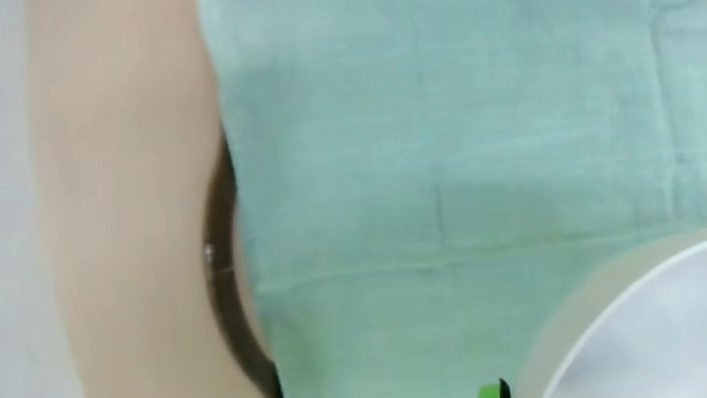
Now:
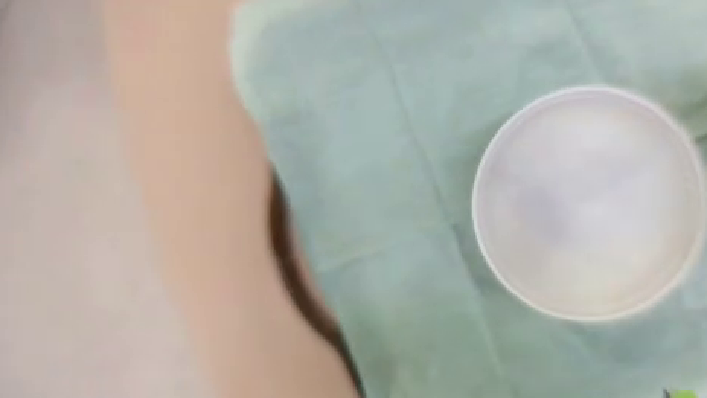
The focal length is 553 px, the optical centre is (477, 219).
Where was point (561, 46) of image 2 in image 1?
[633, 77]
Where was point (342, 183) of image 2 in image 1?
[315, 179]
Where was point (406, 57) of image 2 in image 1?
[443, 33]
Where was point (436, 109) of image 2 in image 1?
[465, 112]
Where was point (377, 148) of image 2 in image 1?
[374, 144]
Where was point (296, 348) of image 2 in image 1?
[208, 375]
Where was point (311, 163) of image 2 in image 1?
[279, 142]
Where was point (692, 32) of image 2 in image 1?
out of view
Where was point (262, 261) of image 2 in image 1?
[183, 257]
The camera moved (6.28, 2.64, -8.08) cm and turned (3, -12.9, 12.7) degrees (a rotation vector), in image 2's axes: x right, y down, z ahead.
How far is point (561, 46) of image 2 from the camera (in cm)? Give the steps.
Match in image 1: (633, 77)
Lens distortion: too large to triangulate
Depth ≈ 31.2 cm
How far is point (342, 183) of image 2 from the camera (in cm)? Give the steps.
Match in image 1: (315, 179)
Lens distortion: small
With the camera's turn undone = (315, 179) rotated by (-3, 12.9, -12.7) degrees = (442, 231)
Parallax in x = 442 - 342 = 100 px
Pixels from centre = 442 - 477 = -35 px
Depth = (focal length * move right - pixels from centre * move ahead) / parallax = (553 * 6.28 - (-35) * (-8.08)) / 100 = (3472.84 - 282.8) / 100 = 3190.04 / 100 = 31.9 cm
